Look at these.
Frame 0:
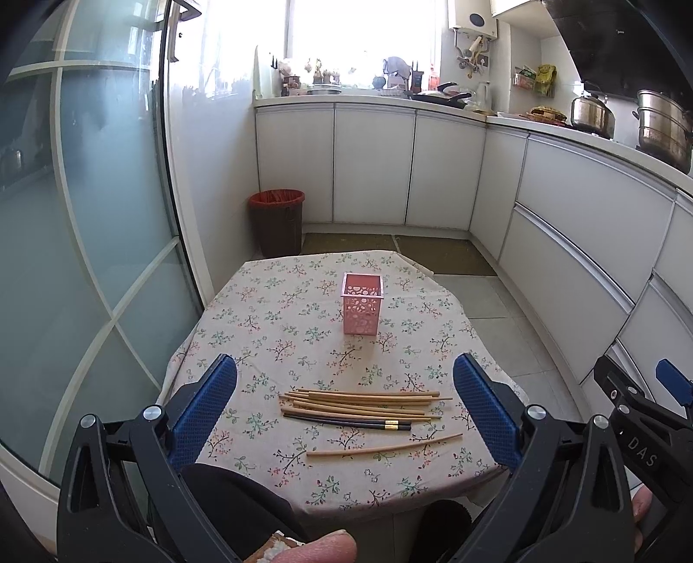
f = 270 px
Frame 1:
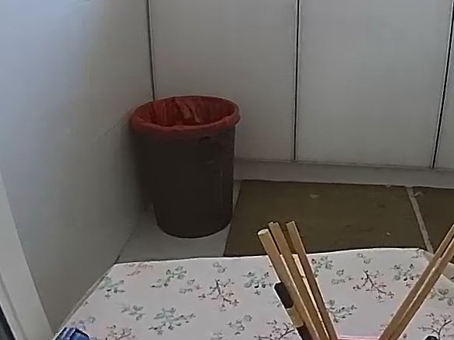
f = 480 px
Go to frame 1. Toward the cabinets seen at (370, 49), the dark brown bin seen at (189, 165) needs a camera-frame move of 42.5 cm to the right, 30.5 cm up and 11.7 cm forward.
